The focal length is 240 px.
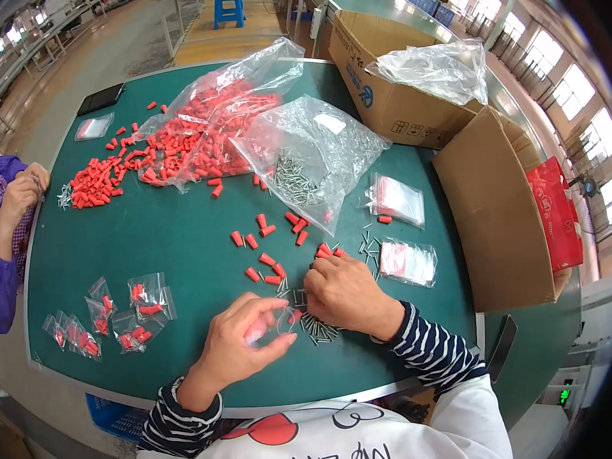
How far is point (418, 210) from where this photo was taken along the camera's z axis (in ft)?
1.33

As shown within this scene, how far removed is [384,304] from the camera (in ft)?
0.86

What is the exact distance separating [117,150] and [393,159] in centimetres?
58.6

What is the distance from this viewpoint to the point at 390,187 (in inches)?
15.74

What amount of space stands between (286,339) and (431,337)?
0.19 metres

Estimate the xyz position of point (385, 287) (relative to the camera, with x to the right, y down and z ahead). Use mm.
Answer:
(133, 94, 365)

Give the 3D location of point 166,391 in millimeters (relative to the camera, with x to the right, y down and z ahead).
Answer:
(-172, 211, 208)

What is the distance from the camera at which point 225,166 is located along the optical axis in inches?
14.26

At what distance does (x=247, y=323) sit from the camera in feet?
0.75

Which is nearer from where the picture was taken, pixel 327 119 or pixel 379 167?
pixel 327 119

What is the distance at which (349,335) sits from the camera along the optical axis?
32.5 centimetres

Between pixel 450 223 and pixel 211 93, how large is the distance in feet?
1.82

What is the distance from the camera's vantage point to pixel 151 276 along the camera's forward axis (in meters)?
0.30

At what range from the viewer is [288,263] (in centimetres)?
34.7

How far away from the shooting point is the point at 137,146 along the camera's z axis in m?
0.37

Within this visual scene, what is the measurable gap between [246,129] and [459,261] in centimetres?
47.6

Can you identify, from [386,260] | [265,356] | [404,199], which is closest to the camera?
[265,356]

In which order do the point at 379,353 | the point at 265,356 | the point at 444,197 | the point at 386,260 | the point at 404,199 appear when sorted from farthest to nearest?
1. the point at 444,197
2. the point at 404,199
3. the point at 386,260
4. the point at 379,353
5. the point at 265,356

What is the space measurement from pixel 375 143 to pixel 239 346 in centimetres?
40.9

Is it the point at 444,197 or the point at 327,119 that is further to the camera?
the point at 444,197

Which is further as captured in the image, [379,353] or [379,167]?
[379,167]

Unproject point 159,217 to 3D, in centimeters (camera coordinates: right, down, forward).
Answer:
(-24.2, -2.1, 33.7)

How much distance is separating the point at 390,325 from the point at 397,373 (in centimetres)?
12.9
